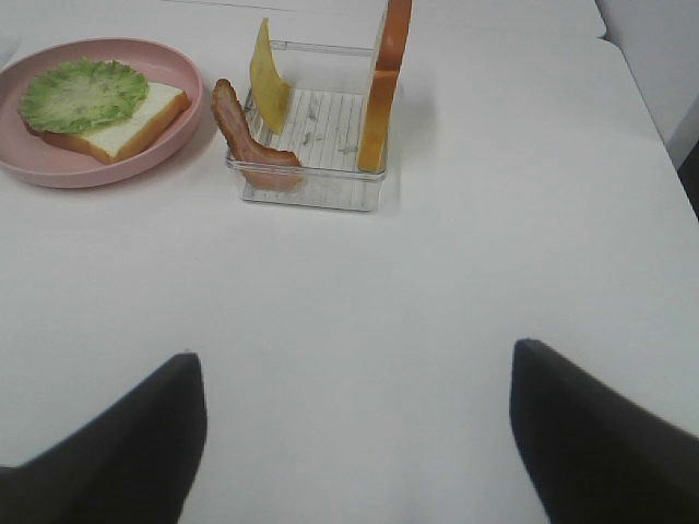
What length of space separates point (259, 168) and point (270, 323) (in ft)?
0.425

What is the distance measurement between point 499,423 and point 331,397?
110 millimetres

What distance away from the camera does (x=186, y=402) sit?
10.6cm

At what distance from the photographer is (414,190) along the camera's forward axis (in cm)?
49.0

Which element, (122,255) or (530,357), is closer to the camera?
(530,357)

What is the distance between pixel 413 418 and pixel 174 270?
21.0cm

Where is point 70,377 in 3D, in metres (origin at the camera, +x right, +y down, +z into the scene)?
(-0.184, 0.089, 0.362)

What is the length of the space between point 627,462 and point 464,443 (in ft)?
0.945

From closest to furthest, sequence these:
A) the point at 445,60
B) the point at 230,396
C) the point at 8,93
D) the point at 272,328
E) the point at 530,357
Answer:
the point at 530,357 → the point at 230,396 → the point at 272,328 → the point at 8,93 → the point at 445,60

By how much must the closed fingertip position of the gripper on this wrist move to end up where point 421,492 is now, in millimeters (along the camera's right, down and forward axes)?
(42, 117, 205)

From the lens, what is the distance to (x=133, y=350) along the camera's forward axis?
14.82 inches

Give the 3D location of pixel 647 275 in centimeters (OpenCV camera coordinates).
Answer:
(23.6, 2.7, 43.9)

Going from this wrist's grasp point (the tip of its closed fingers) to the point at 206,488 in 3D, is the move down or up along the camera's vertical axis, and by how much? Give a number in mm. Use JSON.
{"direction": "down", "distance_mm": 113}

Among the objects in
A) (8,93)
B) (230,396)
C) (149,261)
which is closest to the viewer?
(230,396)

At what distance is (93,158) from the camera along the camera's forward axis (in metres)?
0.489

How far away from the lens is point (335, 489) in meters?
0.325

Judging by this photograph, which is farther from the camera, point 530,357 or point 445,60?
point 445,60

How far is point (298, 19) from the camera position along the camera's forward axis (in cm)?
66.9

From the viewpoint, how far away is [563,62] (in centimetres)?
63.1

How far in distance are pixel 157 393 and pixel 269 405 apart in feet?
0.891

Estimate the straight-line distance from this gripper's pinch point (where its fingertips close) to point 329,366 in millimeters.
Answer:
261

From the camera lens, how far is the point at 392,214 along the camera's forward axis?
47.0 centimetres

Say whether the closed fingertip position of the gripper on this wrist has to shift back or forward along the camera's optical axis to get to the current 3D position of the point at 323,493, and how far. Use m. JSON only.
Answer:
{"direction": "forward", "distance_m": 0.202}

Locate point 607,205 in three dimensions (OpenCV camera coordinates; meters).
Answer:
(0.228, -0.032, 0.487)

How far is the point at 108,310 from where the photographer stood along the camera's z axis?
396 millimetres

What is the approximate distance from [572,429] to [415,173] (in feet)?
1.390

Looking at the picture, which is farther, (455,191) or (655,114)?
(655,114)
